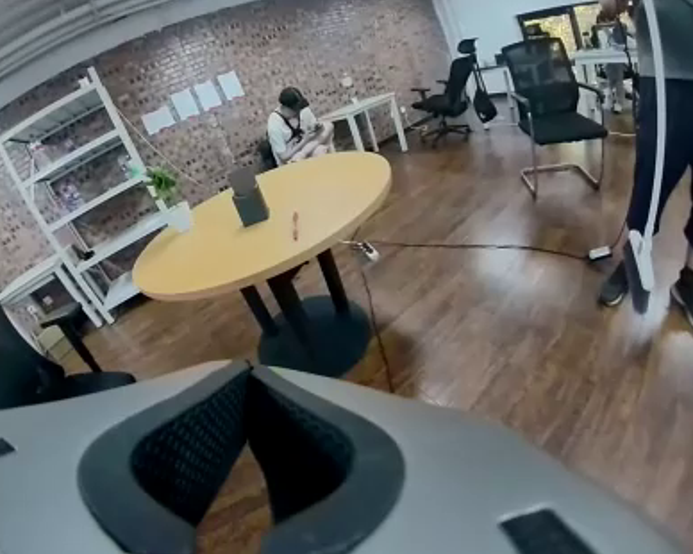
Find the distance between the spot at pixel (406, 386) and the camera. (Unit: metres) No need to be exact. Format: JSON Answer: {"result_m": 1.0}
What depth would a depth sensor at the camera report for the spot at pixel (308, 15) in metres? No need to be exact. Format: JSON Answer: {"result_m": 2.3}
The marker located at (295, 233) or the spot at pixel (104, 184): which one is farther away from the camera? Format: JSON Answer: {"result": "spot at pixel (104, 184)"}
Please report the distance between the lens and the spot at pixel (470, 134). (Unit: metres) No need to be exact. Format: JSON Answer: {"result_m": 3.0}
Is the spot at pixel (450, 317) more distant from the camera than 0.7 meters? Format: JSON Answer: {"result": true}
distance the marker located at (295, 233) and the spot at pixel (406, 386)
(Unit: metres) No need to be exact. Format: JSON Answer: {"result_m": 0.7}
